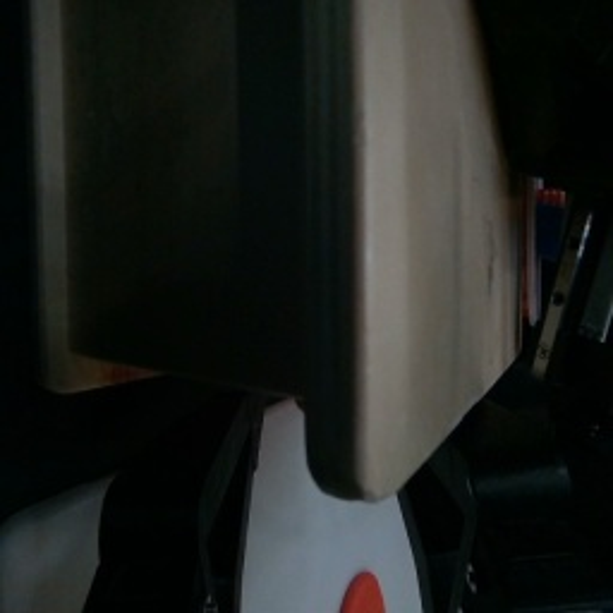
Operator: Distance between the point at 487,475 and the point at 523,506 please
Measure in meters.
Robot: Approx. 0.008 m.
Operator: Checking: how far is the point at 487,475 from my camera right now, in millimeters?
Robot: Approx. 72 mm.
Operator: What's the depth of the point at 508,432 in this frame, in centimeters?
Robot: Approx. 8.0 cm.
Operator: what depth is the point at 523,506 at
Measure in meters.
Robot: Approx. 0.072 m.
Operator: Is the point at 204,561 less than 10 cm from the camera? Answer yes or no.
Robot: Yes.
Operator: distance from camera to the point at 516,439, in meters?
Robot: Approx. 0.077 m.
